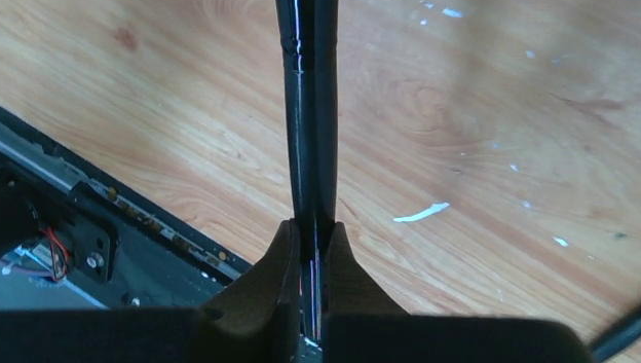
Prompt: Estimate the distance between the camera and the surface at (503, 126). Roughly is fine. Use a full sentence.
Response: In this image, the depth of the surface at (503, 126) is roughly 8 inches.

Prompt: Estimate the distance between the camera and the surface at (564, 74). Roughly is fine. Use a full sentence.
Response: In this image, the depth of the surface at (564, 74) is roughly 7 inches.

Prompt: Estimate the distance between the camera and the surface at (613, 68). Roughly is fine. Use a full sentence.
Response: In this image, the depth of the surface at (613, 68) is roughly 7 inches.

